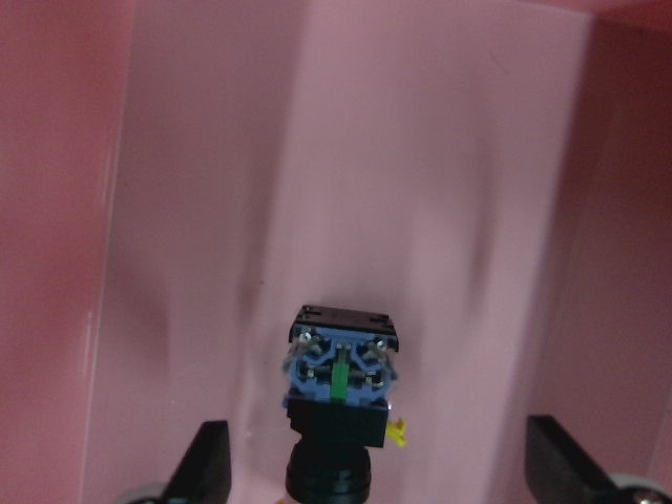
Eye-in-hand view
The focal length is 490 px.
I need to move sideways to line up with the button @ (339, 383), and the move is 11 mm to the left.
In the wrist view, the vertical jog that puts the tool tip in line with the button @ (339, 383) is 18 mm up.
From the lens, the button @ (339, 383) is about 152 mm away.
